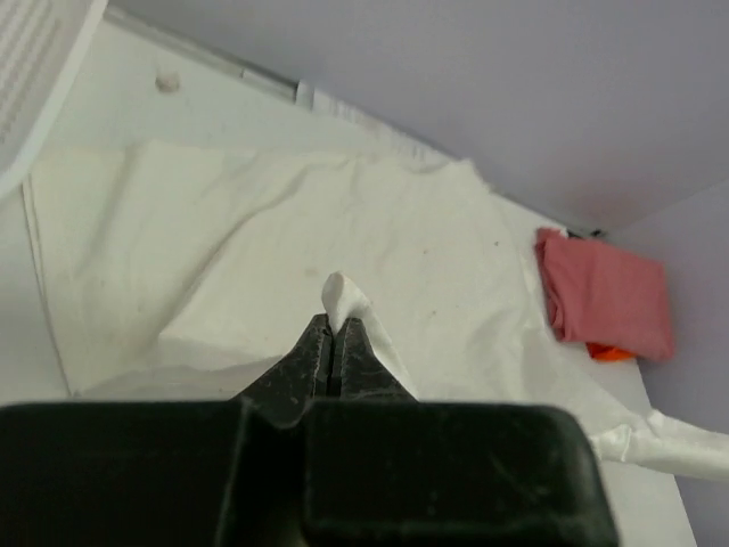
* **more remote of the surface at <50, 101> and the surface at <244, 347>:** the surface at <244, 347>
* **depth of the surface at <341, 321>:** 135 millimetres
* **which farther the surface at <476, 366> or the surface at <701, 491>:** the surface at <701, 491>
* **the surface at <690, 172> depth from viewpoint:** 778 millimetres
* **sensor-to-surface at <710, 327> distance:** 762 millimetres
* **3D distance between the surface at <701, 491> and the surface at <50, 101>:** 990 millimetres
